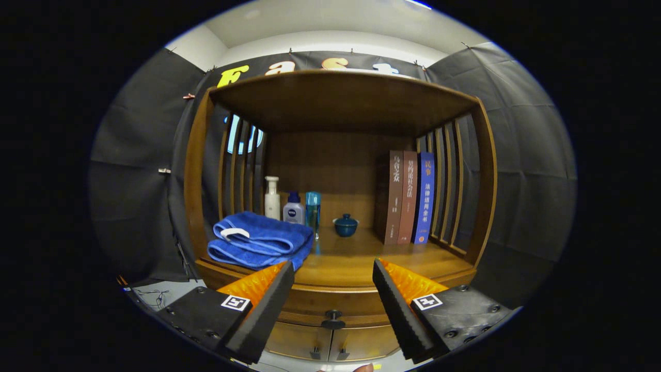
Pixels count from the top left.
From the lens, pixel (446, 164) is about 354mm away.
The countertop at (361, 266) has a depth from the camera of 288mm.
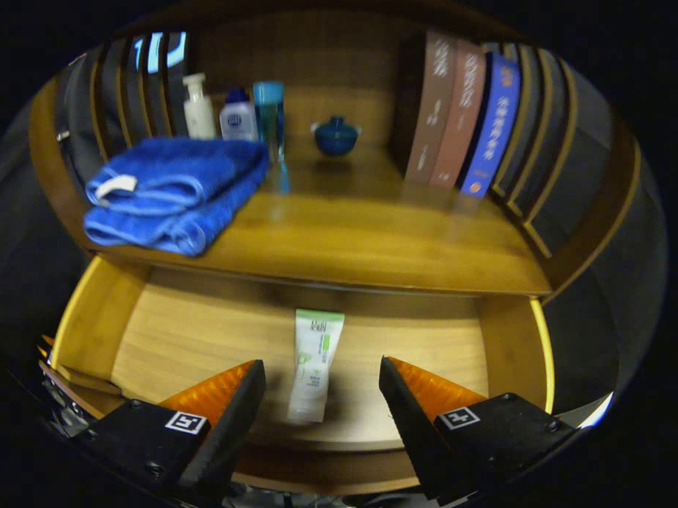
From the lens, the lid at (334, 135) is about 298mm away.
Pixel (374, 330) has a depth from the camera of 259mm.
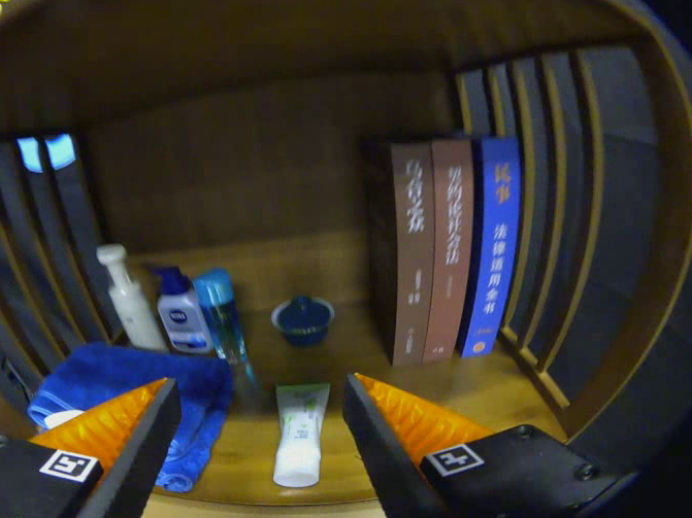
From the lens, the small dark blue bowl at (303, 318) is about 395mm away.
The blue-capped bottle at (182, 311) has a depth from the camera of 359mm.
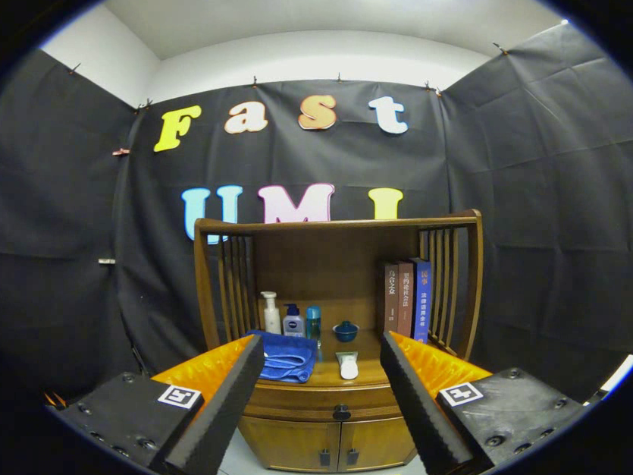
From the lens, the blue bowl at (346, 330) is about 654mm away.
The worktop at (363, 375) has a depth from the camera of 470mm.
